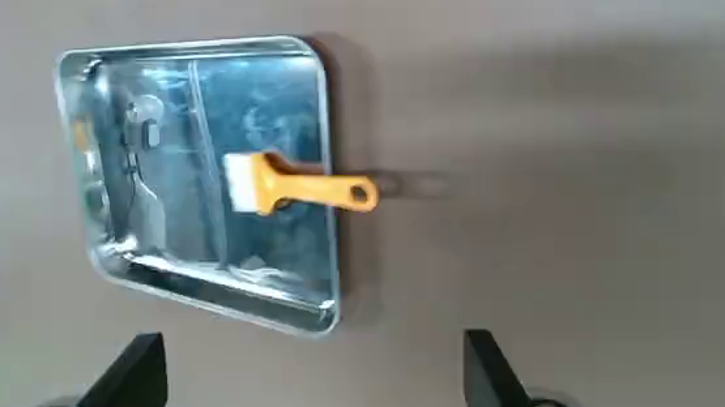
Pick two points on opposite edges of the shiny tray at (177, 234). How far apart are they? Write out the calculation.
Actual span ~ 20.6 cm
Opposite edges: (188, 41), (205, 307)
Span in the image = sqrt((205 - 188)**2 + (307 - 41)**2) = 267 px
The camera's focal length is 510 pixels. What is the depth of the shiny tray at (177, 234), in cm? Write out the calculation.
Depth = focal length * actual span / span in the image = 510 * 20.6 / 267 = 39.3 cm
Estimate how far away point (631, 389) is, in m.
0.27
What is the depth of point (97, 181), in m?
0.45
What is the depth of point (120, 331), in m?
0.51
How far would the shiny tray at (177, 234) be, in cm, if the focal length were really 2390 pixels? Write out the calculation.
Depth = focal length * actual span / span in the image = 2390 * 20.6 / 267 = 184.4 cm
